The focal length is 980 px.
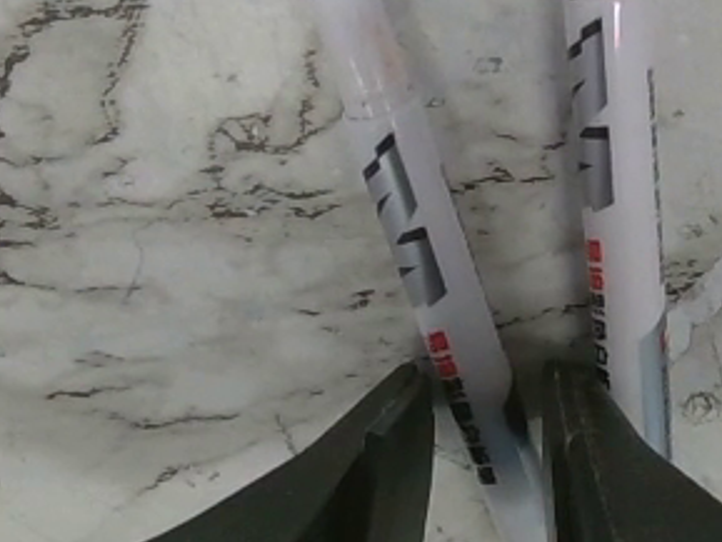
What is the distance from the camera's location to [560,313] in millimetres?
141

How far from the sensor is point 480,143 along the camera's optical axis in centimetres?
12.8

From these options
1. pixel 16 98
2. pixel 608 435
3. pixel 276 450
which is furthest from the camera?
pixel 276 450

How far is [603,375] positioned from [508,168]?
0.109 ft

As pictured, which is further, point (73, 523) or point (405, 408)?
point (73, 523)

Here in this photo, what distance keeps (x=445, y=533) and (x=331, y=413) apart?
0.106ft

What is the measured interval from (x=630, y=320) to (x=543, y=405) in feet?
0.065

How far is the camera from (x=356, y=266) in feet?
0.465

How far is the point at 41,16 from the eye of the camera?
128mm

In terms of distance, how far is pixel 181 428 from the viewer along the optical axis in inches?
6.46

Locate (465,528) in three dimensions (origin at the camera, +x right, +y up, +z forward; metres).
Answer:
(0.018, -0.044, 0.168)

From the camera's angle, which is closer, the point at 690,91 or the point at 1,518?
the point at 690,91

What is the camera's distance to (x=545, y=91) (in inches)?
4.83

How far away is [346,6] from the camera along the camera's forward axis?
0.116m

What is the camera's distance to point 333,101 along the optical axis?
0.128m

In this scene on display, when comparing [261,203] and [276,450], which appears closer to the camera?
[261,203]

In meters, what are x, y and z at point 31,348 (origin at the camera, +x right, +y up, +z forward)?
(-0.049, -0.012, 0.159)

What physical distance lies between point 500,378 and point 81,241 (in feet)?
0.205

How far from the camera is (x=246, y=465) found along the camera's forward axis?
0.167m

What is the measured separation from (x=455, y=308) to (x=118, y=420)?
0.062 m

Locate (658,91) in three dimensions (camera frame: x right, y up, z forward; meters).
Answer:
(0.038, 0.023, 0.120)

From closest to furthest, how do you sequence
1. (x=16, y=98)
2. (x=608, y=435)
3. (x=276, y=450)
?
(x=608, y=435) < (x=16, y=98) < (x=276, y=450)
